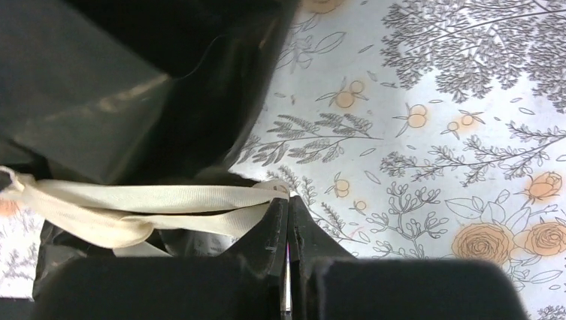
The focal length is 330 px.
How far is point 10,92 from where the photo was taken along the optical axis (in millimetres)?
121

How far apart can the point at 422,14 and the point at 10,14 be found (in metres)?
0.19

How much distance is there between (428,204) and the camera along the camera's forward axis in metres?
0.22

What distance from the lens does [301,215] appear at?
11.6 centimetres

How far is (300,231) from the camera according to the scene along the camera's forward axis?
0.321 feet

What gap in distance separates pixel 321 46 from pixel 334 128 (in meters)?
0.05

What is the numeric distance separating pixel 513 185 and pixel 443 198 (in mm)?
43

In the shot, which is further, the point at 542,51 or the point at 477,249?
the point at 477,249

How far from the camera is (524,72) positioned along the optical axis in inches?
7.28

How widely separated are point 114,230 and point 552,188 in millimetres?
266

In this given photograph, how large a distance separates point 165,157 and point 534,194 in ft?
0.75

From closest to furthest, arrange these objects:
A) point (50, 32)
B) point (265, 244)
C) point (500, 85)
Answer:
point (265, 244)
point (50, 32)
point (500, 85)

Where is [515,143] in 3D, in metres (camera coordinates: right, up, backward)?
(0.145, 0.011, -0.198)

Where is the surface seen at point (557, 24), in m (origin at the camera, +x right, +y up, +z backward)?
(0.152, 0.075, -0.175)

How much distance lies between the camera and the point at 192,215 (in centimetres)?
16.1

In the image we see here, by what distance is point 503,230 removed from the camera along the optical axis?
0.22 m

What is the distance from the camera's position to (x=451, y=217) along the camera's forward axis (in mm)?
221

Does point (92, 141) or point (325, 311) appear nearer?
point (325, 311)

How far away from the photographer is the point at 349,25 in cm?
19.6

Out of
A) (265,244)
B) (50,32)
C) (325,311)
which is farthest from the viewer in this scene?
(50,32)

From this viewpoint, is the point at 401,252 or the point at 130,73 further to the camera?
the point at 401,252

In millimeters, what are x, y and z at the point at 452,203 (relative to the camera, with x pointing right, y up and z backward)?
(115, -29, -218)

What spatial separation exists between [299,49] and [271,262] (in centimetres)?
16.1
